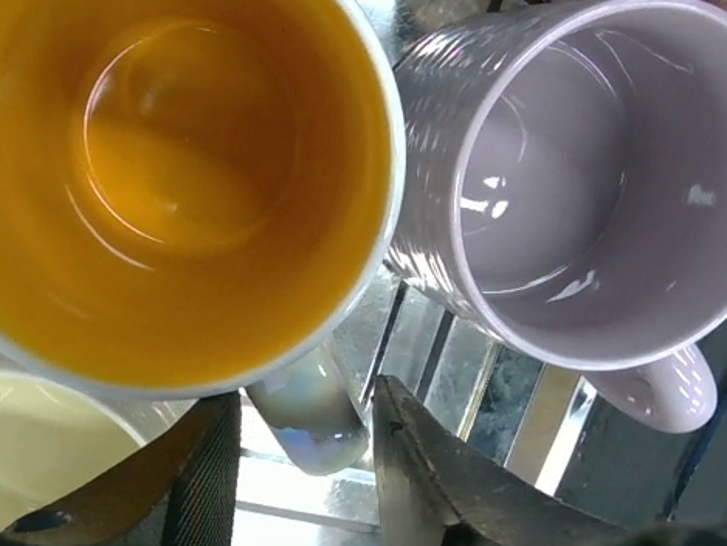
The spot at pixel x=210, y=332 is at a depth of 13.9 cm.
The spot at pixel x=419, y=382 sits 26.3 cm from the camera.
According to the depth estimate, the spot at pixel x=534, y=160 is 24.0 cm from the camera.
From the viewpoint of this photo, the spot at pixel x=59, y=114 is 15.9 cm away.
